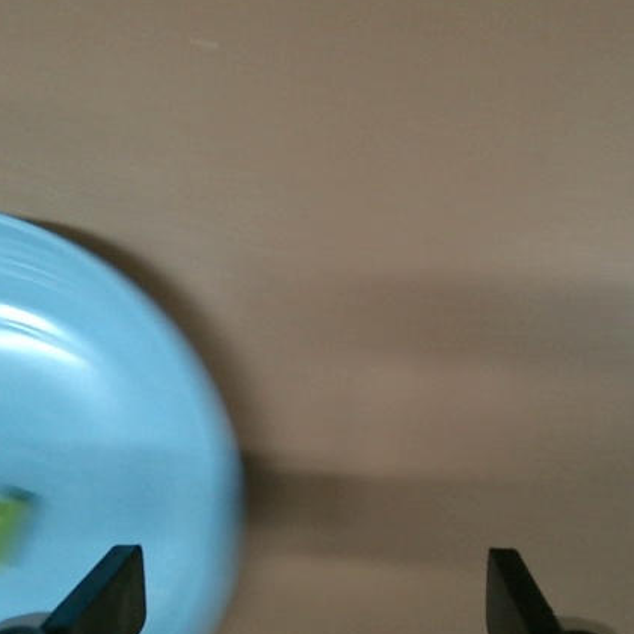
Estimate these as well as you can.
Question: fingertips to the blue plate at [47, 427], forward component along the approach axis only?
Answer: 5.6 centimeters

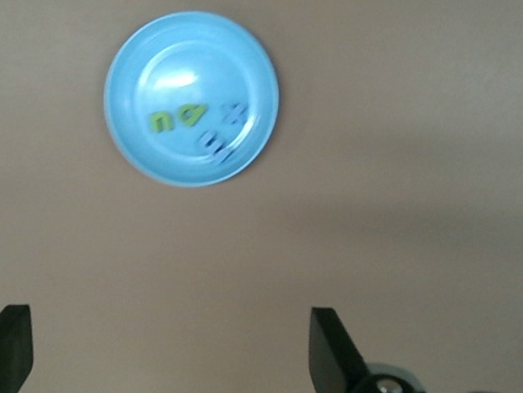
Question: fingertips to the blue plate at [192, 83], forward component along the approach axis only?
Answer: 40.9 centimeters

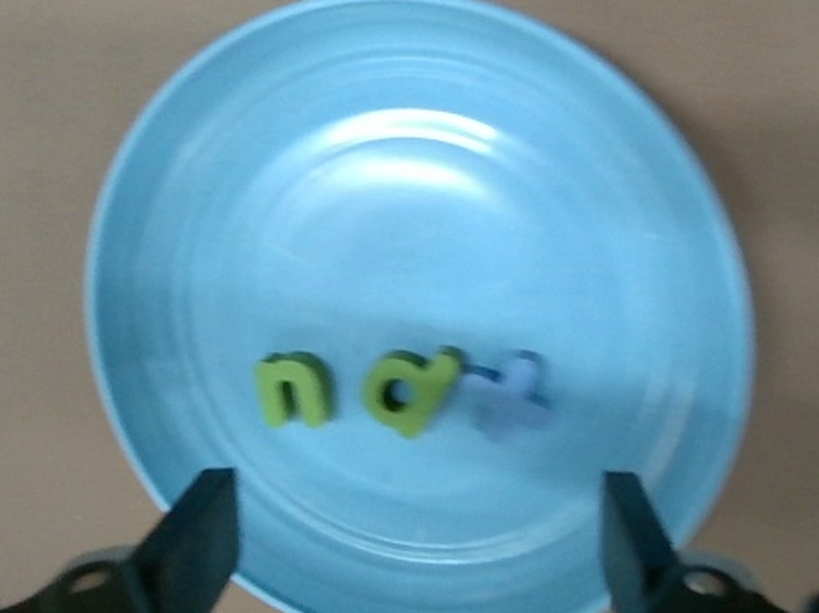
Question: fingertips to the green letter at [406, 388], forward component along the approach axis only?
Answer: 6.5 centimeters

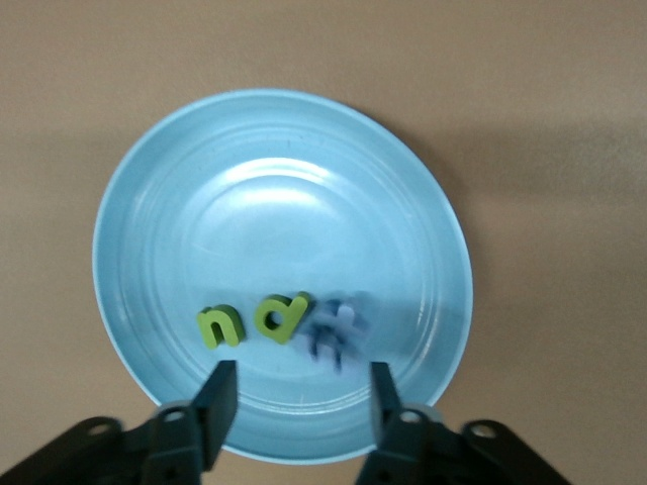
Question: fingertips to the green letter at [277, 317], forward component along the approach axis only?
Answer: 5.9 centimeters

